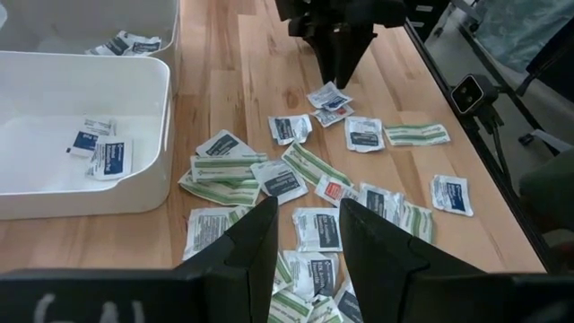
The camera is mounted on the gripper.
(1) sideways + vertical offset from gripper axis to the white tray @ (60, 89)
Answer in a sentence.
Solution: In the gripper frame, pointing the fingers straight at the white tray @ (60, 89) calls for a shift of 25 cm left and 3 cm up.
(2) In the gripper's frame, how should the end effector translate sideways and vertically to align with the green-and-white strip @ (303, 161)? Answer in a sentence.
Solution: It's 1 cm right and 6 cm down in the gripper's frame.
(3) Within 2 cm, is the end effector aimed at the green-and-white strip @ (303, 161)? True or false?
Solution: false
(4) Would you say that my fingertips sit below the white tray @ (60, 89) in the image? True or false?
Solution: True.
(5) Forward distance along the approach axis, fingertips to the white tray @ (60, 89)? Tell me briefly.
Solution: The white tray @ (60, 89): 21 cm.
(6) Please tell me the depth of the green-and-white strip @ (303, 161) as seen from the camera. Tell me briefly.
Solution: Close to 34 cm.
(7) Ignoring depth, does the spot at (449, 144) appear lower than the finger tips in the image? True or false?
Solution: False.
